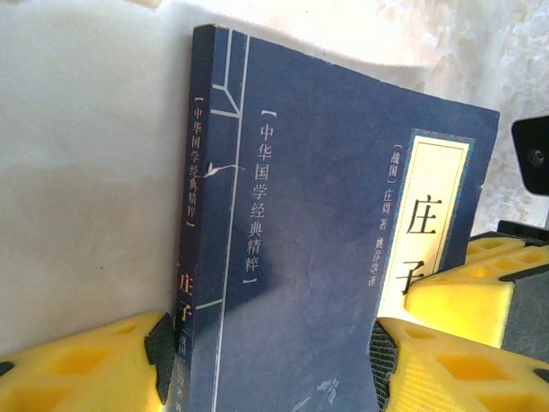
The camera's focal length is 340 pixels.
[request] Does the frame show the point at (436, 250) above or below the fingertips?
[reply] Above.
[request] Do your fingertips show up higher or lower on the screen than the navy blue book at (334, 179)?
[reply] Lower.
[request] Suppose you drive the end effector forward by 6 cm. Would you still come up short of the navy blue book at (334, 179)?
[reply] No.
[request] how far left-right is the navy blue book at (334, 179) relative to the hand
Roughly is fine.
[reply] Right 2 cm.
